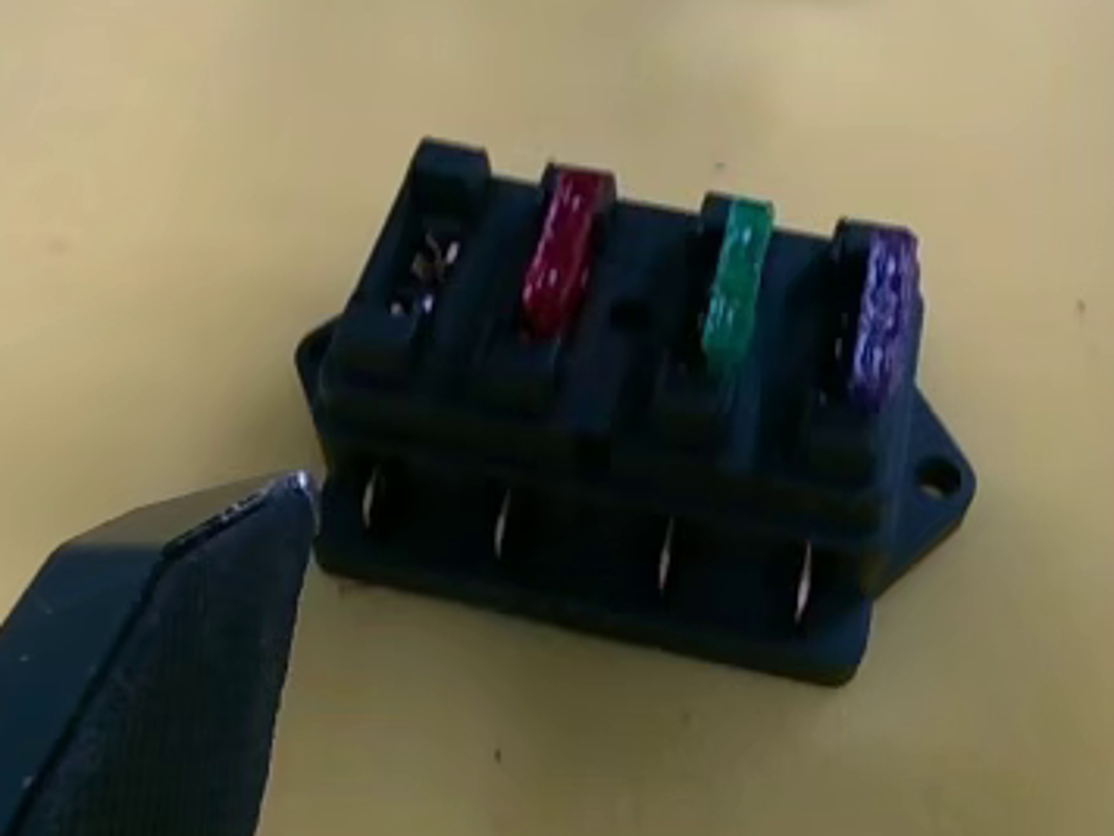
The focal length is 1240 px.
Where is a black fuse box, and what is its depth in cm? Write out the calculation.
Pixel: (542, 458)
Edges: (588, 632), (682, 210)
Size in the image = √((682 − 588)² + (632 − 210)²) = 432 px
True size ≈ 4.6 cm
Depth = focal length × true size / size in the image = 1240 × 4.6 / 432 = 13.2 cm
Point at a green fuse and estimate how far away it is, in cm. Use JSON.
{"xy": [746, 239], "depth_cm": 12.3}
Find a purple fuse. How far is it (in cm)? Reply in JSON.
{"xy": [884, 327], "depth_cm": 11.9}
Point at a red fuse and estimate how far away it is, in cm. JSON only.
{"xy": [558, 273], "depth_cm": 12.1}
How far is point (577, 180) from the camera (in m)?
0.127
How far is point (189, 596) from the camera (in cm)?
7.4
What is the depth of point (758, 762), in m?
0.131
